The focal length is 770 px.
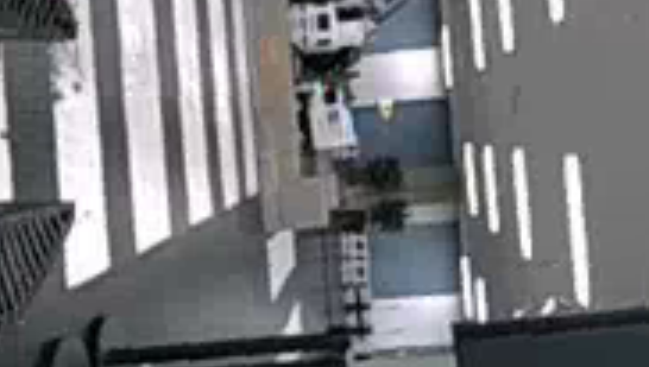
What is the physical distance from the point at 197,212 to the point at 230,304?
765 mm

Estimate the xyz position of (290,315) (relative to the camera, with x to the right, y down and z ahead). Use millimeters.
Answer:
(-296, 1133, 6801)

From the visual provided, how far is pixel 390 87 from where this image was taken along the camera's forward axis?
9472 millimetres

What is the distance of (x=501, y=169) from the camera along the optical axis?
26.213 feet

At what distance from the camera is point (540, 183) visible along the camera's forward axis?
6801 mm

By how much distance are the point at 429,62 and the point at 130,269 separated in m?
7.11

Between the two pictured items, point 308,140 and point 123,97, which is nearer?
point 123,97

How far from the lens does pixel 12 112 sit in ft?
7.08

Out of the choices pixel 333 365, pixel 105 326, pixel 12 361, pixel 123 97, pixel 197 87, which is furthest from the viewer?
pixel 197 87

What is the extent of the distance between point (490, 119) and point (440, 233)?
183.9cm

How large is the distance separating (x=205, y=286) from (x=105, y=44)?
160.0 centimetres

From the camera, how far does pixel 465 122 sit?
9.24 metres

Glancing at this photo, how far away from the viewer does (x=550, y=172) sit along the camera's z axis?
21.386 ft

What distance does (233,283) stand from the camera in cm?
475.8

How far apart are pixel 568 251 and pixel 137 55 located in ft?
13.32

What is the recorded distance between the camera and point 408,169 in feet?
31.43

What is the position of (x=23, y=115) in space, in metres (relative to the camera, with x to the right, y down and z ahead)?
(-0.867, -0.196, 2.202)

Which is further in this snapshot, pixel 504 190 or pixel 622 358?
pixel 504 190

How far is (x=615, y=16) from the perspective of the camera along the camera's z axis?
184.95 inches

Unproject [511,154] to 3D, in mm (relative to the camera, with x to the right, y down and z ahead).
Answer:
(1838, -289, 7615)

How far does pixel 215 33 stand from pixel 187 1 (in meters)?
0.68

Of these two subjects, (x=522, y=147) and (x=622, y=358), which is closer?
(x=622, y=358)

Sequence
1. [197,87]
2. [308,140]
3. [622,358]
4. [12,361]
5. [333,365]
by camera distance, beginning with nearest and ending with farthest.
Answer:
1. [622,358]
2. [12,361]
3. [333,365]
4. [197,87]
5. [308,140]
